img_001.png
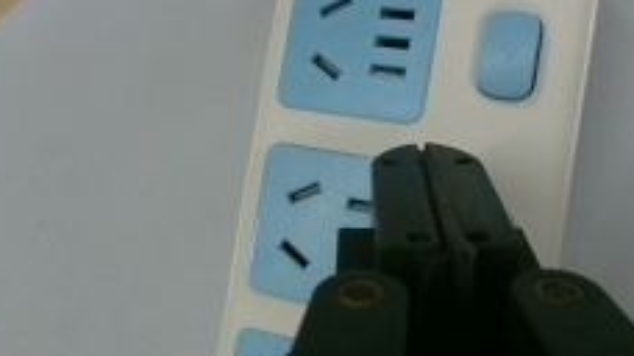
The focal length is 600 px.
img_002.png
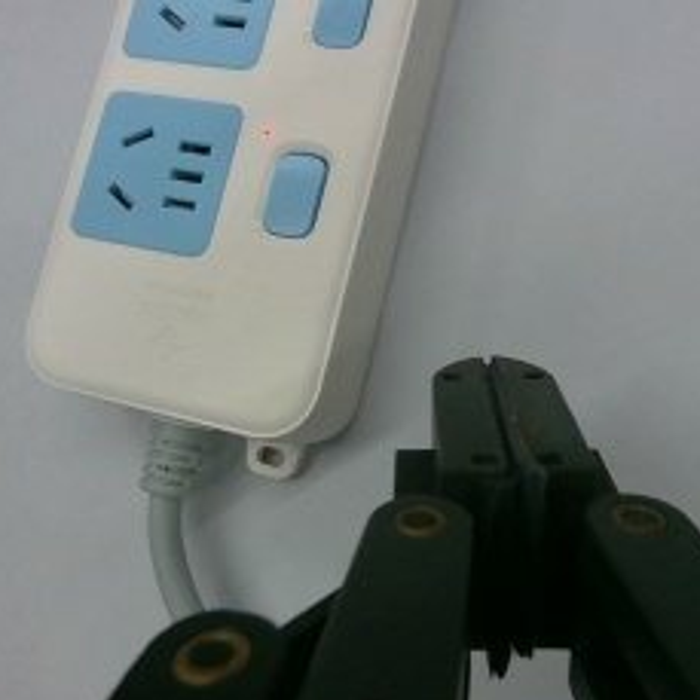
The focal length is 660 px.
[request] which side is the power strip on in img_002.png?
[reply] left
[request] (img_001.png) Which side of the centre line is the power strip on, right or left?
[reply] right
